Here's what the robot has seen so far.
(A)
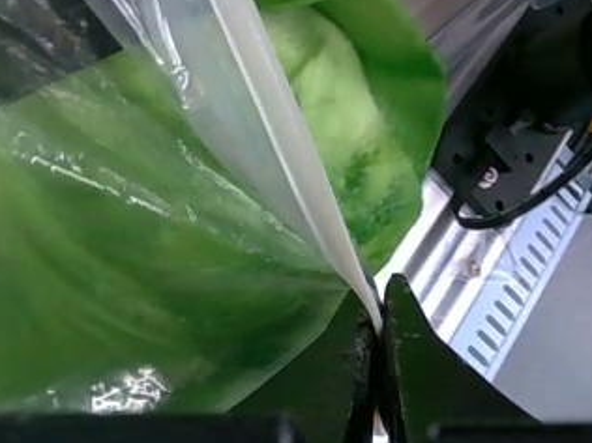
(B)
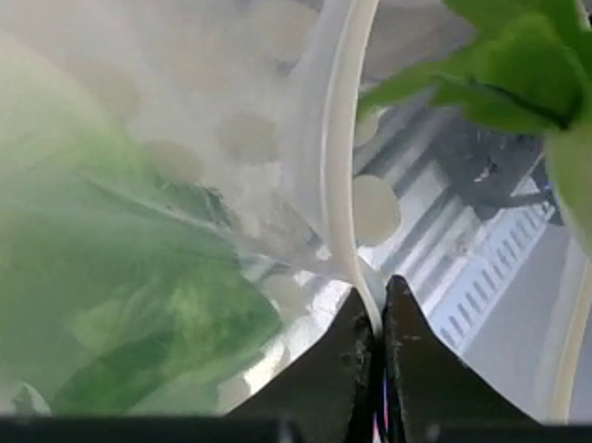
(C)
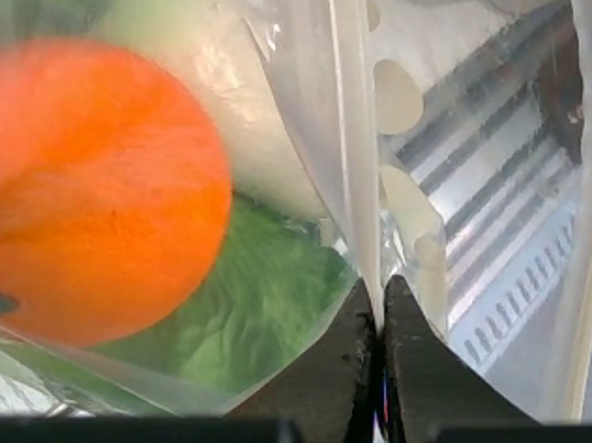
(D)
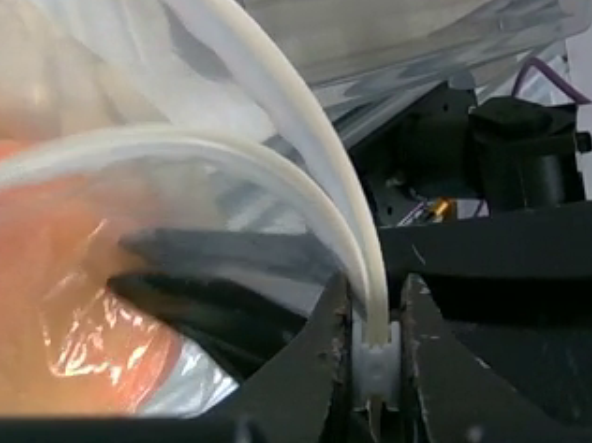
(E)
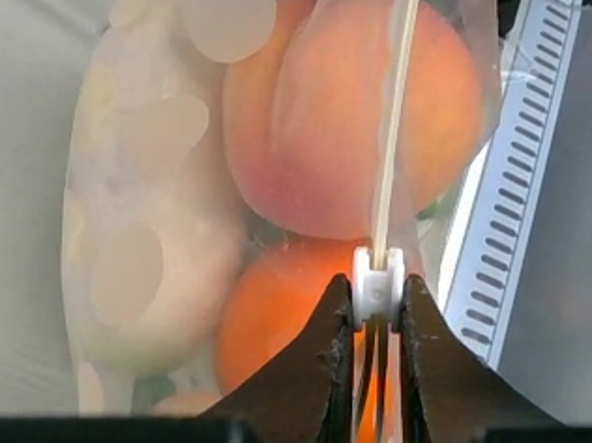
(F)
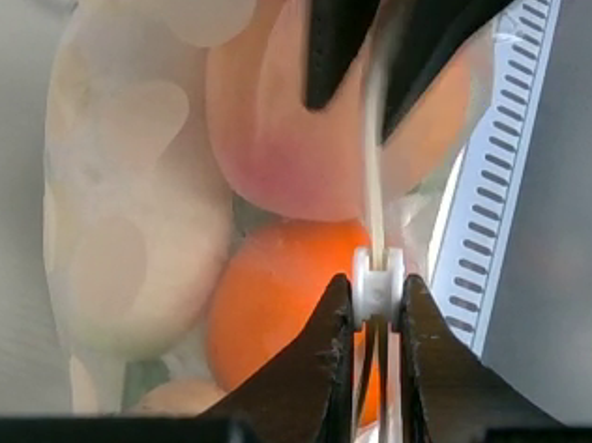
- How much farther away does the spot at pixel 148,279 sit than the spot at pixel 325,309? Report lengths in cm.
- around 9.8 cm
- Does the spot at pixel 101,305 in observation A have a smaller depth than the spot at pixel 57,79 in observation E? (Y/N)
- Y
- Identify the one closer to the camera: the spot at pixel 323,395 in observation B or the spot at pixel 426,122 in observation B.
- the spot at pixel 323,395 in observation B
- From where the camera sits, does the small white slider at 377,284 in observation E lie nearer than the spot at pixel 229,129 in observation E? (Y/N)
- Y
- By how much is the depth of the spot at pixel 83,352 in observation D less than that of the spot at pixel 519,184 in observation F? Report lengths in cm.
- 21.9 cm
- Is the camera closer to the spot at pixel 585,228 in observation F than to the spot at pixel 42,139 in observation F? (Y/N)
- N
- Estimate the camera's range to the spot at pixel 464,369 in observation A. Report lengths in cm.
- around 9.7 cm
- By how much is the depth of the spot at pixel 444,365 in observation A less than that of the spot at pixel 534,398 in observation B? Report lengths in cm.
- 42.0 cm
